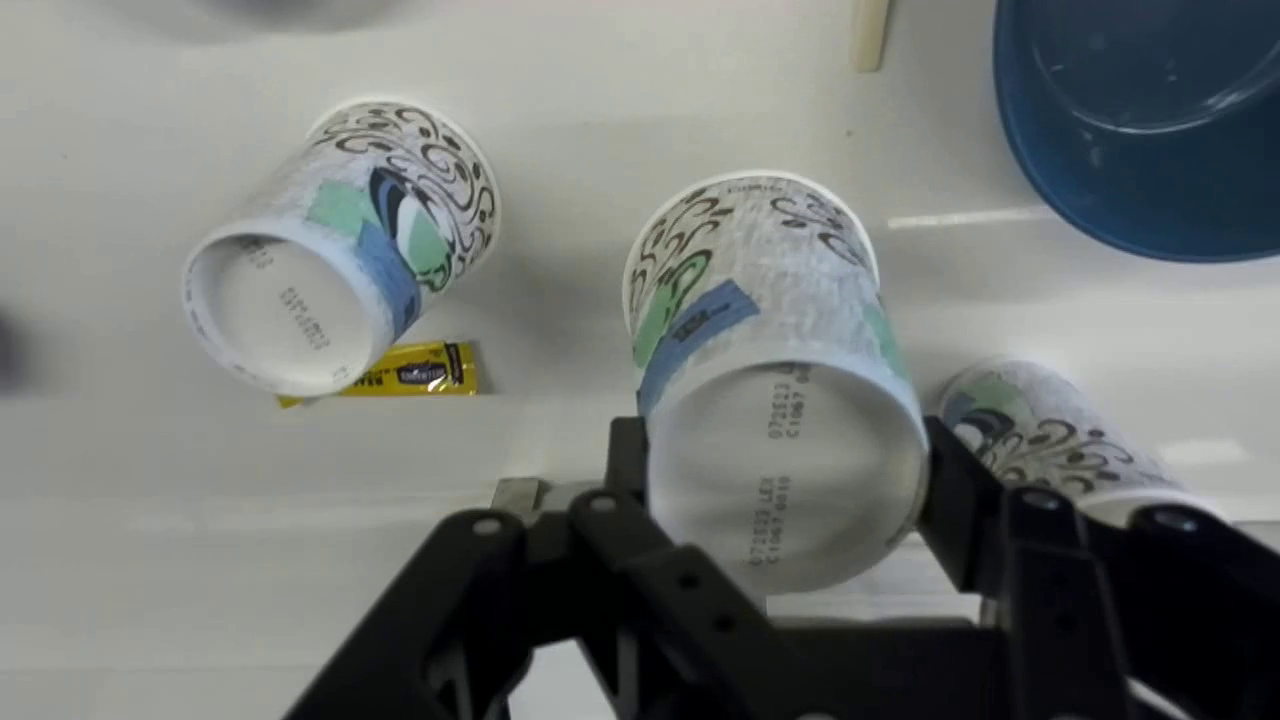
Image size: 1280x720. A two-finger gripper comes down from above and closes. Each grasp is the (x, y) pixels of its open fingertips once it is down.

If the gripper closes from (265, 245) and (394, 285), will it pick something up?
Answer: No

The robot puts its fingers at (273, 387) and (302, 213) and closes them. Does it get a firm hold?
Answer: No

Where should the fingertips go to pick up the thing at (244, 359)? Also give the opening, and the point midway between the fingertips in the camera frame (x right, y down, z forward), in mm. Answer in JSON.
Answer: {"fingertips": [[221, 176], [429, 345]], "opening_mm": 85, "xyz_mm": [-108, -34, 254]}

